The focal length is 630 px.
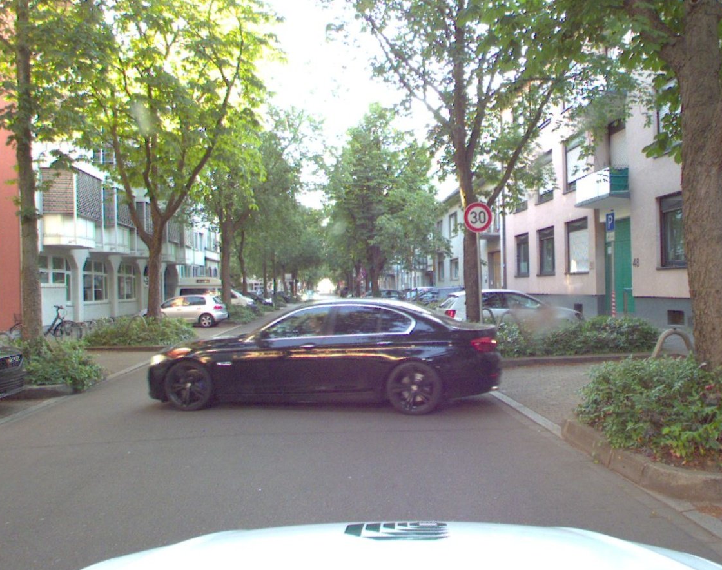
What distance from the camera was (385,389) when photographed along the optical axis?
7.73 m

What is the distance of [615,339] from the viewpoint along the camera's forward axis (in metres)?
12.5

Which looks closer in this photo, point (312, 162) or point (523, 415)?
point (523, 415)

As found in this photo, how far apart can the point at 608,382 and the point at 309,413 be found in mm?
3603

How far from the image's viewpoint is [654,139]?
281 inches

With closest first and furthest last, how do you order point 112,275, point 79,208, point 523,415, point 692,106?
point 692,106 → point 523,415 → point 79,208 → point 112,275

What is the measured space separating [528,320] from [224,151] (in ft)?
28.7

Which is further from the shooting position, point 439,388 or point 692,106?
point 439,388

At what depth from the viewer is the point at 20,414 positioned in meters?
8.79

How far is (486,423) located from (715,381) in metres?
2.57

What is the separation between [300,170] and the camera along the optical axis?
103 ft

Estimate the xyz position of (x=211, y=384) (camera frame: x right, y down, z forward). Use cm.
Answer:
(-192, 129, 828)

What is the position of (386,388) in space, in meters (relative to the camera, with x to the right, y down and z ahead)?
(0.34, 1.26, 7.73)

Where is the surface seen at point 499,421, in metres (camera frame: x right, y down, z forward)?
(1.61, 1.55, 7.10)

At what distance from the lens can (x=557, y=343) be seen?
12820 mm

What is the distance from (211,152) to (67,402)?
932 centimetres

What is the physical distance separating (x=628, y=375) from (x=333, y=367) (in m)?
3.59

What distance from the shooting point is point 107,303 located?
3215cm

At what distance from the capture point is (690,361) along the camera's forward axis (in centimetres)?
533

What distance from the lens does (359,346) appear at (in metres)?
7.81

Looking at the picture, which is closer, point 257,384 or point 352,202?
point 257,384

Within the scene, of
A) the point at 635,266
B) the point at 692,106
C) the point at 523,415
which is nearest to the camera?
the point at 692,106

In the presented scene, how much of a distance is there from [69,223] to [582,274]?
19377 mm
